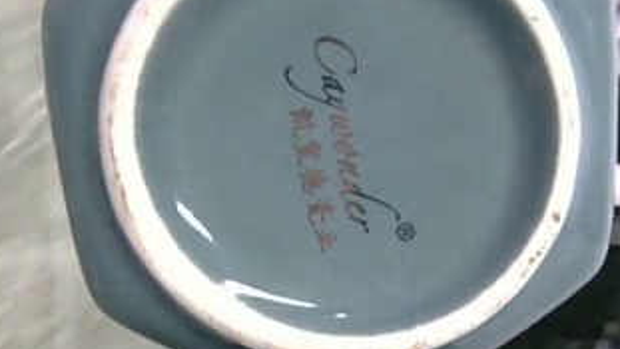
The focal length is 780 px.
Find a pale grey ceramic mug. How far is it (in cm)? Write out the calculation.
Pixel: (327, 34)
Endpoints: (50, 107), (615, 107)
Span in the image = 615 - 50 = 565 px
Physical span ≈ 5.2 cm
Depth = focal length × physical span / span in the image = 780 × 5.2 / 565 = 7.2 cm
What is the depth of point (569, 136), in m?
0.072
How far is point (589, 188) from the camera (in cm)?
7.5
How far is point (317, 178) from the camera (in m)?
0.073
